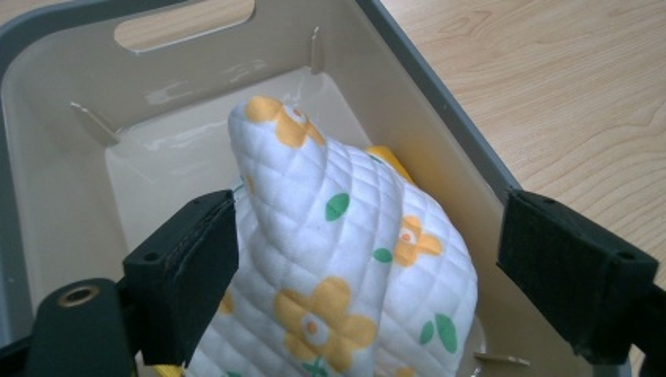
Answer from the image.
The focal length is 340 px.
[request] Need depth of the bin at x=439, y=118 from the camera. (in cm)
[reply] 16.9 cm
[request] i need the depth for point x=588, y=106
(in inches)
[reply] 10.8 in
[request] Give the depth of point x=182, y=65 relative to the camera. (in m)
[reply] 0.223 m
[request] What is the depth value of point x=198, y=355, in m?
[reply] 0.121 m
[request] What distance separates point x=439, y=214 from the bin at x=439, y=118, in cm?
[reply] 5.1 cm
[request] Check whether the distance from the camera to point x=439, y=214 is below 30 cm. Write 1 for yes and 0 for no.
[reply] 1
